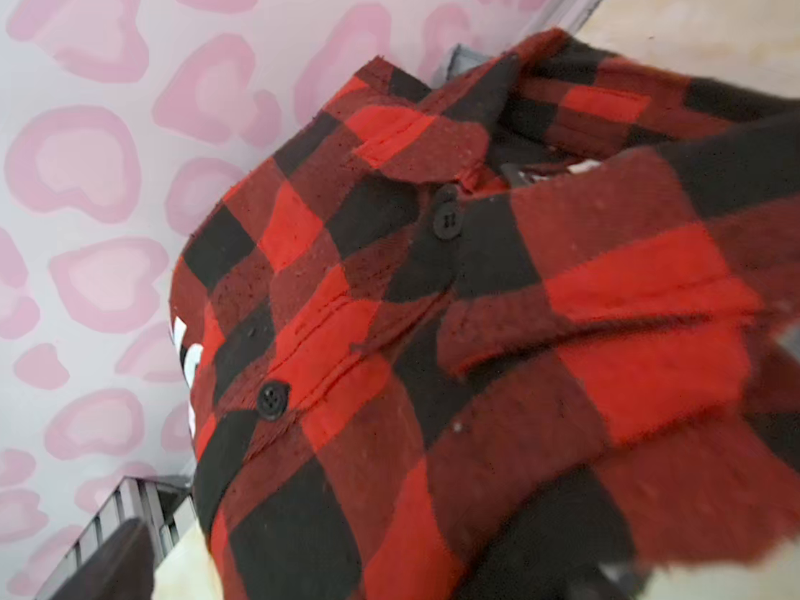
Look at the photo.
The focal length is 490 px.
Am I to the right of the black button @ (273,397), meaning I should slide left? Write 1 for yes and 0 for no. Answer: 1
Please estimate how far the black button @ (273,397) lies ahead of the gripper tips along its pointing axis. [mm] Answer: About 65 millimetres
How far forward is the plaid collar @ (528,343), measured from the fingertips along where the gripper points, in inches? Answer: About 0.9 inches
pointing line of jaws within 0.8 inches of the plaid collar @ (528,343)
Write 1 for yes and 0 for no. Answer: 0
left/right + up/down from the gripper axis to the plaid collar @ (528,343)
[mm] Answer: Right by 44 millimetres, then up by 28 millimetres
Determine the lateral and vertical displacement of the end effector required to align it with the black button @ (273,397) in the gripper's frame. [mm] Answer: Left by 17 millimetres, then down by 22 millimetres
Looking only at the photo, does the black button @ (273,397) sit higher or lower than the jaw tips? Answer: Higher
